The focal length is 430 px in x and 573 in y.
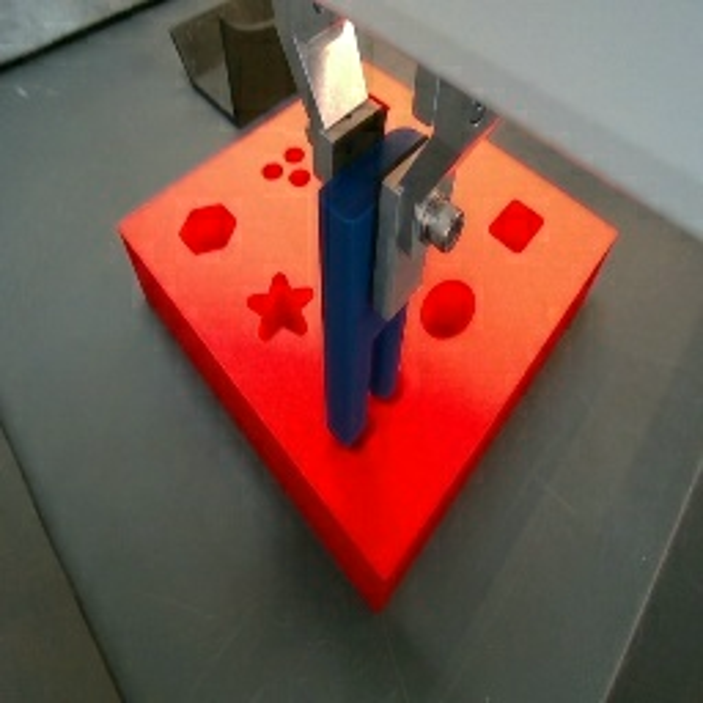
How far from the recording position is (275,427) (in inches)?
8.17

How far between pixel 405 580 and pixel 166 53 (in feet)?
1.548

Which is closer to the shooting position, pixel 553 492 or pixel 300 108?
pixel 553 492

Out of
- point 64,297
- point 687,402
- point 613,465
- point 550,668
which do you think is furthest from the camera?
point 64,297

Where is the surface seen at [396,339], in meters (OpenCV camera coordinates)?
(0.022, -0.005, 0.177)

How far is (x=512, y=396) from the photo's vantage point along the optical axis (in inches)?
8.73

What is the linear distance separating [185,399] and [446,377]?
0.160 m

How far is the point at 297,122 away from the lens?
321 millimetres

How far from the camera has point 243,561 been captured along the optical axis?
0.742ft

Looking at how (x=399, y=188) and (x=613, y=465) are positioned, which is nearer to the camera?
(x=399, y=188)

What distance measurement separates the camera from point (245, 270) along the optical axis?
252 millimetres

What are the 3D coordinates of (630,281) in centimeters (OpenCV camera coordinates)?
(21.6, -4.1, 32.1)

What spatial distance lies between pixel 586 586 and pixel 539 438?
0.216ft

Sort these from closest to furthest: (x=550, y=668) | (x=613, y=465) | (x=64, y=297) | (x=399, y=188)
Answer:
(x=399, y=188), (x=550, y=668), (x=613, y=465), (x=64, y=297)

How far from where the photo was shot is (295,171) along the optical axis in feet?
0.970

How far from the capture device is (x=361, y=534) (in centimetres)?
18.5

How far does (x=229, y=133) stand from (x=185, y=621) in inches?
12.55

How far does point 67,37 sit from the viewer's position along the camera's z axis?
0.471 metres

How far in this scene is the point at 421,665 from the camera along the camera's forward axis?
8.07 inches

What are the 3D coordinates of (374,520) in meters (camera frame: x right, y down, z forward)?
(0.014, 0.054, 0.188)

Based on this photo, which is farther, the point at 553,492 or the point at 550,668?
the point at 553,492

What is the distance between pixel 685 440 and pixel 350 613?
219 millimetres

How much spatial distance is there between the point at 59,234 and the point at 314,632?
0.986 ft
